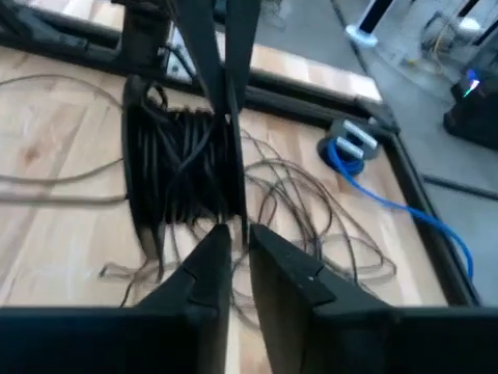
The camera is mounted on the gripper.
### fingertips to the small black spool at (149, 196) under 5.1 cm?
yes

